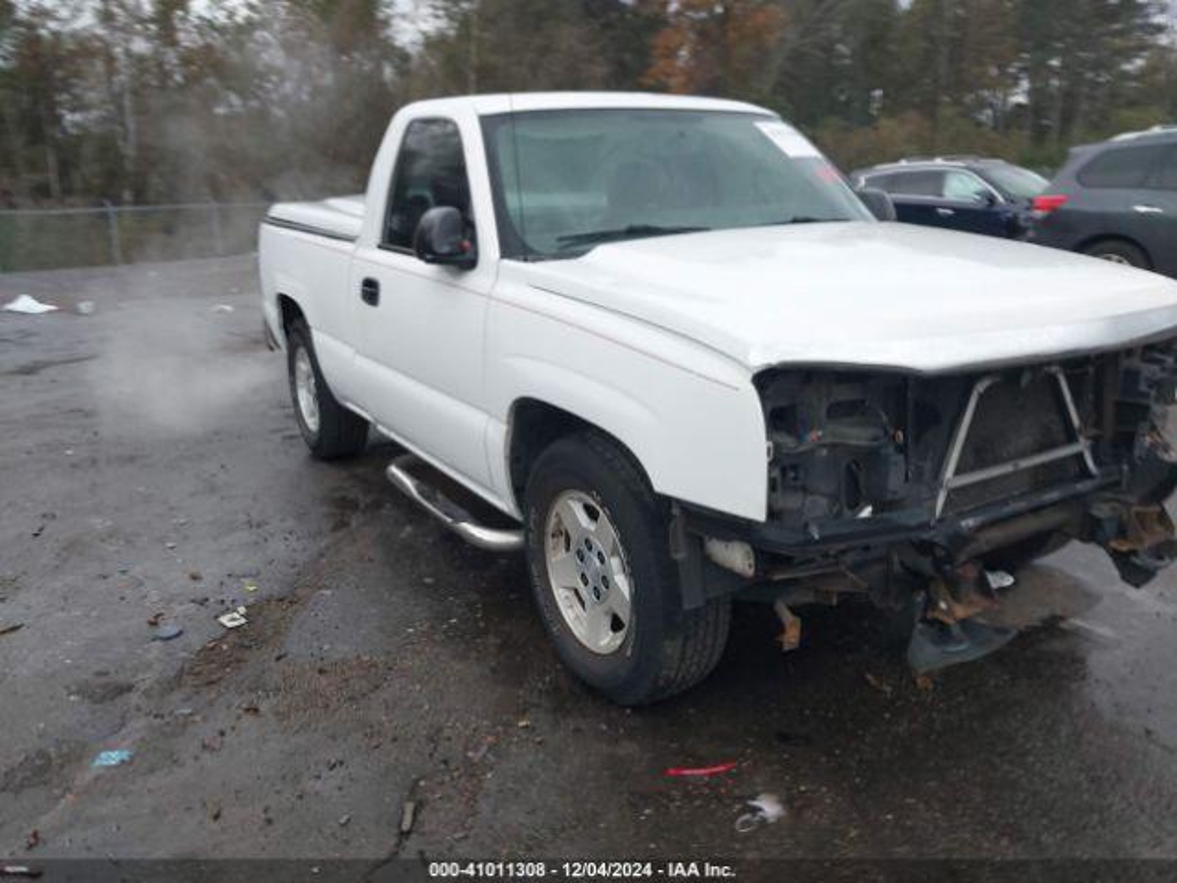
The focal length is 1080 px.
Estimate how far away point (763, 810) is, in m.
3.178
